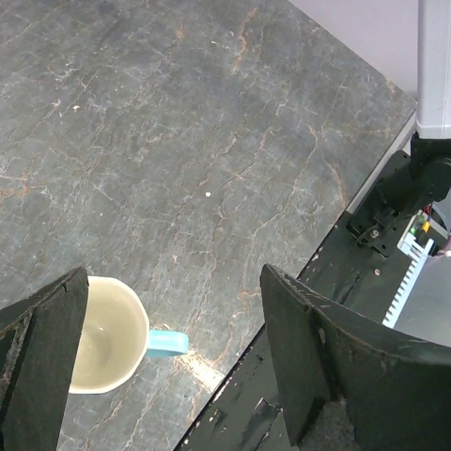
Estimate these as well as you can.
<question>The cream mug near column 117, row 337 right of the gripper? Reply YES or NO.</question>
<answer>NO</answer>
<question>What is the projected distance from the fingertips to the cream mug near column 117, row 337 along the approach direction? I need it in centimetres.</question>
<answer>5.2</answer>
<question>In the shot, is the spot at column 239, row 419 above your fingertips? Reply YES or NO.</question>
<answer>NO</answer>
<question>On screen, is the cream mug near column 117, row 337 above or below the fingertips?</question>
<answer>below</answer>
